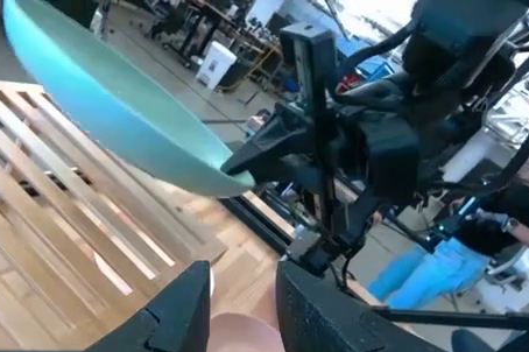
> Determine how far the end effector tips are from the teal plate at (149, 145).
roughly 4.8 inches
